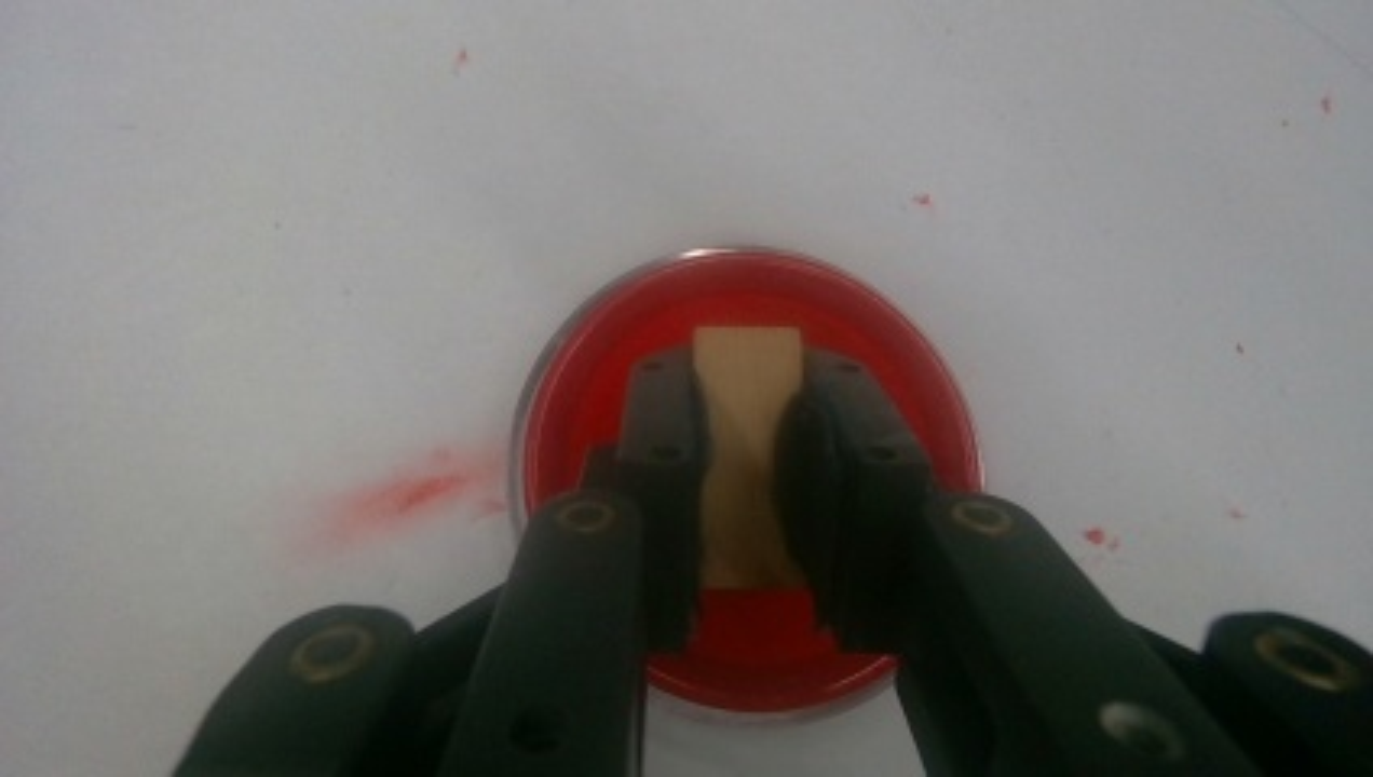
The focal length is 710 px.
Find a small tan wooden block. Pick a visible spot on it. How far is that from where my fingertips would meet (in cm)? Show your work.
Where the fingertips would meet: pixel (741, 429), depth ≈ 11.2 cm
Small tan wooden block: pixel (746, 451), depth ≈ 9.4 cm
Ahead = object depth - fingertip depth = 9.4 - 11.2 = -1.8 cm
Right of the fingertips ≈ -0.1 cm
Down from the fingertips ≈ 0.2 cm
Total distance = sqrt(ahead^2 + right^2 + down^2) = sqrt((-1.8)^2 + (-0.1)^2 + 0.2^2) = 1.8 cm
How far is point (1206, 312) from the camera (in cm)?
15.0
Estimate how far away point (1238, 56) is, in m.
0.169
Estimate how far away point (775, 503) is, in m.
0.093
